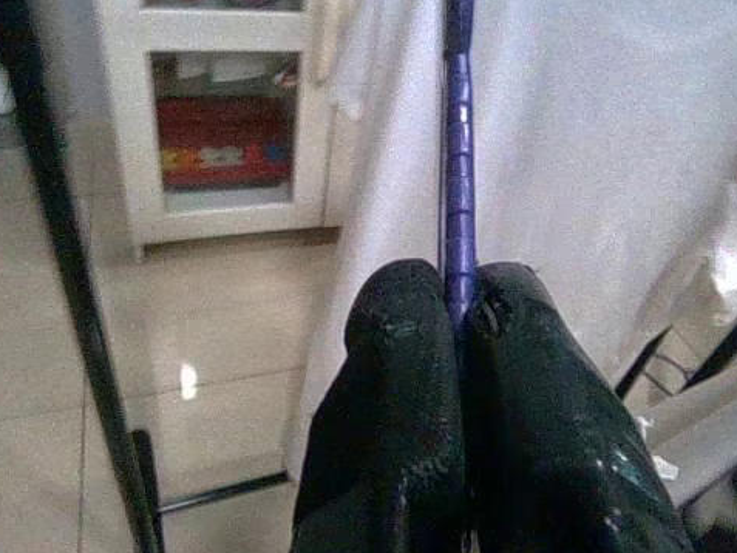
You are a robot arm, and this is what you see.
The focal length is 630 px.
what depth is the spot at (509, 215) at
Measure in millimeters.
It's roughly 596 millimeters from the lens.
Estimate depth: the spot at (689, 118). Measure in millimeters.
I'd estimate 486 millimeters.
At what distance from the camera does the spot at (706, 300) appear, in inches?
About 21.1 inches.
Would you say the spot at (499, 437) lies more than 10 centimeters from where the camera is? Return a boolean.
False
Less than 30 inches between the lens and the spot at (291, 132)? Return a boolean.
False
